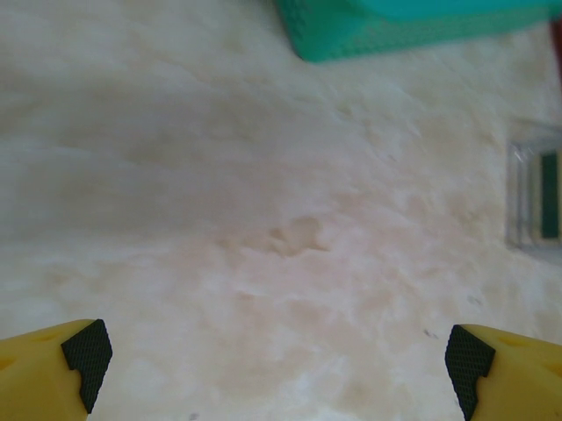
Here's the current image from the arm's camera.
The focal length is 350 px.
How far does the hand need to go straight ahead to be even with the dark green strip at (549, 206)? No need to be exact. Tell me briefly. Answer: 9 inches along the approach axis.
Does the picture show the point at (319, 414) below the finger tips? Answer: Yes.
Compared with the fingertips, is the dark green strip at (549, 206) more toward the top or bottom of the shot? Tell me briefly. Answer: The dark green strip at (549, 206) is nearer the top of the shot than the fingertips.
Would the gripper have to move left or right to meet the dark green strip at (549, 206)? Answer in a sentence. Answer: I'd say right.
